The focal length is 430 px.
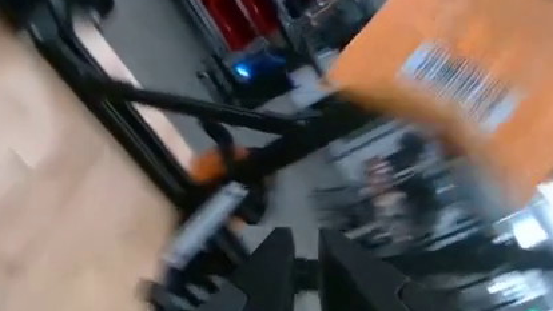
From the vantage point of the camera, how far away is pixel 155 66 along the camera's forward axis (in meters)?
3.19

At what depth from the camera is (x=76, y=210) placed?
1.535 feet

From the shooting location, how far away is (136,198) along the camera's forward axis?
1.916 feet

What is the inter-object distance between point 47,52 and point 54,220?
0.24m

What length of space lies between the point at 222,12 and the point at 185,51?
0.61 meters

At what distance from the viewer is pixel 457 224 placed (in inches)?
192.02

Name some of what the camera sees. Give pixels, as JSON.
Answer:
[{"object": "sachet", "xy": [484, 58]}]

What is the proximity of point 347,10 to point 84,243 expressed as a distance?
4.33m

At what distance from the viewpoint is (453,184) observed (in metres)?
5.08

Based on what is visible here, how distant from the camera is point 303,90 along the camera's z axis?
431.4 cm

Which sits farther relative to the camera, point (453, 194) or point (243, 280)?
point (453, 194)

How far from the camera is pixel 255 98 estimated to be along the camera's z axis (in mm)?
4317

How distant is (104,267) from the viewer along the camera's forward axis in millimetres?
462

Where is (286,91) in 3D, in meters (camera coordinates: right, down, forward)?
(0.096, -0.628, 4.311)

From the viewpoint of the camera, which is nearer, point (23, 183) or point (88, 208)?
point (23, 183)

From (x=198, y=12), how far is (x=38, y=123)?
4057 mm

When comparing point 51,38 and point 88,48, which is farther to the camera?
point 88,48

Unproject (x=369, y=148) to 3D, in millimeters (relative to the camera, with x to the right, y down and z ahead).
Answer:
(1173, -79, 5523)
